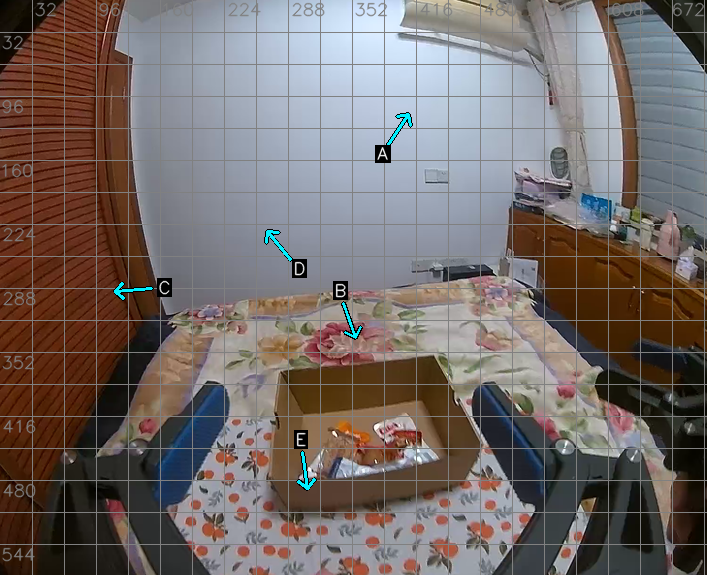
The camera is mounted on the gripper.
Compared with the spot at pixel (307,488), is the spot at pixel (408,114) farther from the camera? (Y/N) Y
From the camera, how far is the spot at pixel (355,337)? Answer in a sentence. In this image, the depth of the spot at pixel (355,337) is roughly 0.91 meters.
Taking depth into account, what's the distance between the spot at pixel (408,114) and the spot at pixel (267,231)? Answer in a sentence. Going straight from the spot at pixel (408,114) to the spot at pixel (267,231) covers 1.16 meters.
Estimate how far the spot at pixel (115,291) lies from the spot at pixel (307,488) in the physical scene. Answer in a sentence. Measured in 3D, the distance from the spot at pixel (307,488) to the spot at pixel (115,291) is 0.82 meters.
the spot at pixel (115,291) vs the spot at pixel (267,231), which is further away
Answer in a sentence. Of the pair the spot at pixel (115,291) and the spot at pixel (267,231), the one farther out is the spot at pixel (267,231).
